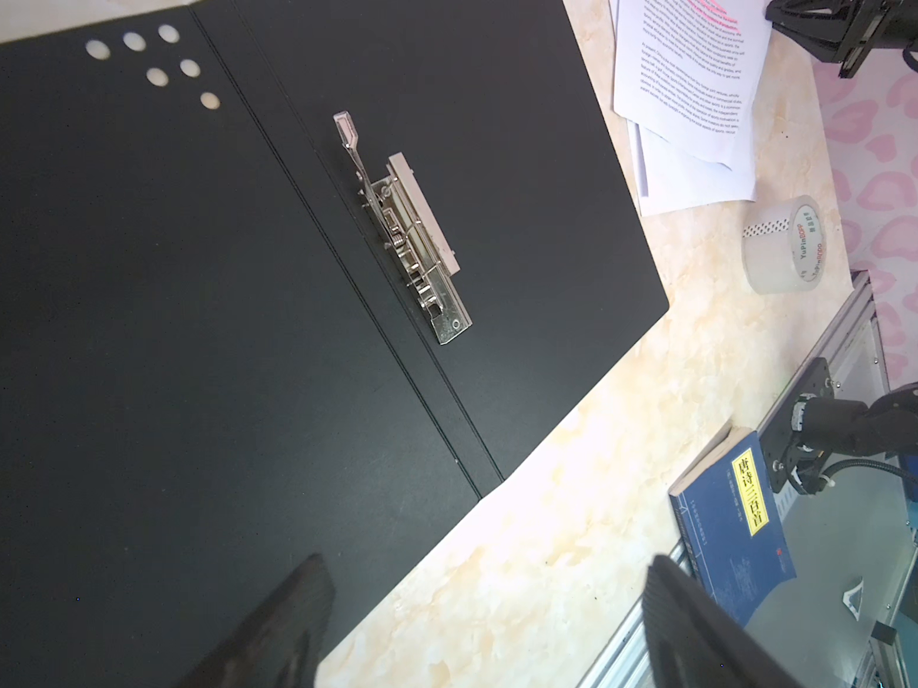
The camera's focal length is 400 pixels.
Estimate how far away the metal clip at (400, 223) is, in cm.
24.3
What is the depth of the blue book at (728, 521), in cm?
44.6
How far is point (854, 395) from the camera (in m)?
0.615
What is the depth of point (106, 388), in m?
0.180
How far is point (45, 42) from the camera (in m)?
0.168
